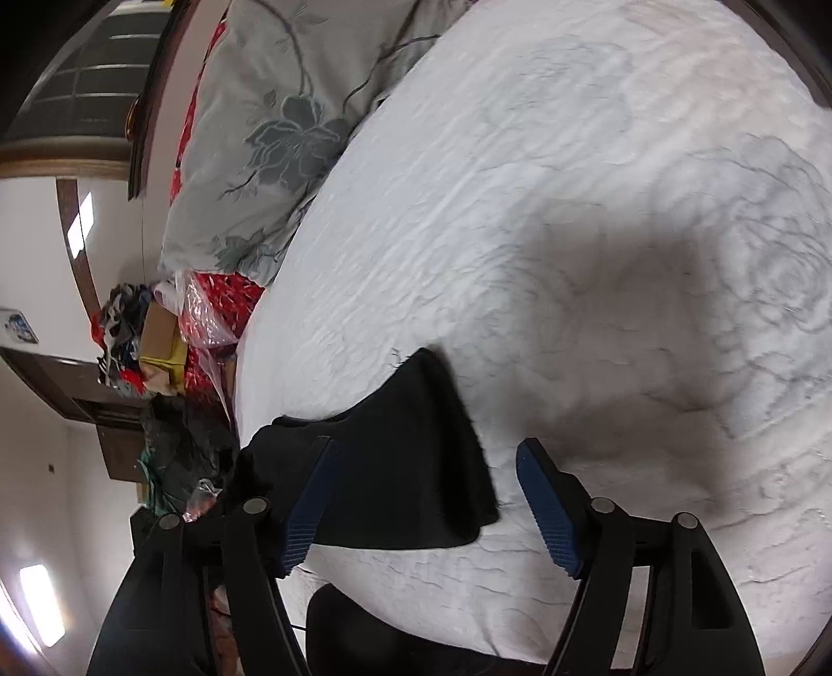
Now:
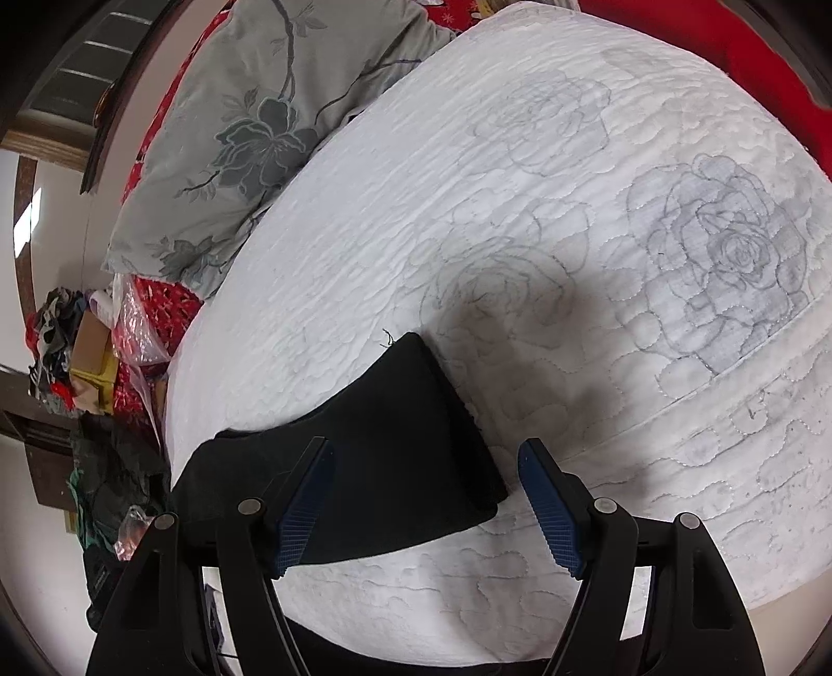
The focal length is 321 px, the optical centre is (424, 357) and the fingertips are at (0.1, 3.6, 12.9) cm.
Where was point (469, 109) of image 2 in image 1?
[482, 91]
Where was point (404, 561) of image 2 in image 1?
[416, 555]
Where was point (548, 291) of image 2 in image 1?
[555, 313]
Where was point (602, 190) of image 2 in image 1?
[622, 186]
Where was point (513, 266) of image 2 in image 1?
[521, 281]
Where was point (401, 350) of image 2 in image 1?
[409, 368]
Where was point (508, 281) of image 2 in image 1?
[515, 297]
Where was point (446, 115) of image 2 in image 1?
[461, 98]
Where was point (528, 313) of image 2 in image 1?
[533, 336]
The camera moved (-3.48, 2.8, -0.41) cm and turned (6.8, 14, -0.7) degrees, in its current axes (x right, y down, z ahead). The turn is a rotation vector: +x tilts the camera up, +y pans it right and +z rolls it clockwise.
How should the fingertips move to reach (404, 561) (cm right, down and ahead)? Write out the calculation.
Match in image 1: (416, 555)
Lens distortion: large, but it mostly cancels out here
Without the rotation = (416, 555) rotated by (-6.8, -14, 0.7) degrees = (328, 621)
Parallax in x = 328 − 404 = -76 px
Pixels from centre = 328 − 424 = -96 px
Depth = (focal length × move right − pixels from centre × move ahead) / parallax = (321 × (-3.48) − (-96) × (-0.41)) / (-76) = (-1117.08 − 39.36) / (-76) = -1156.44 / (-76) = 15.2 cm
Right of the camera ≈ -1.1 cm
Down from the camera ≈ 11.3 cm
From the fingertips = (right, down, depth) − fingertips = (-1.1, 11.3, 15.2) − (0.1, 3.6, 12.9) = (-1.2, 7.7, 2.3) cm
Would the fingertips close on that exact spot? no
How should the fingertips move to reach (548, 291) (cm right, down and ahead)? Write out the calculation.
Match in image 1: (555, 313)
Lens distortion: small
Without the rotation = (555, 313) rotated by (-6.8, -14, 0.7) degrees = (470, 354)
Parallax in x = 470 − 548 = -78 px
Pixels from centre = 470 − 424 = 46 px
Depth = (focal length × move right − pixels from centre × move ahead) / parallax = (321 × (-3.48) − 46 × (-0.41)) / (-78) = (-1117.08 − (-18.86)) / (-78) = -1098.22 / (-78) = 14.1 cm
Right of the camera ≈ 5.9 cm
Down from the camera ≈ -3.1 cm
From the fingertips = (right, down, depth) − fingertips = (5.9, -3.1, 14.1) − (0.1, 3.6, 12.9) = (5.8, -6.7, 1.2) cm
Would the fingertips close on that exact spot? no
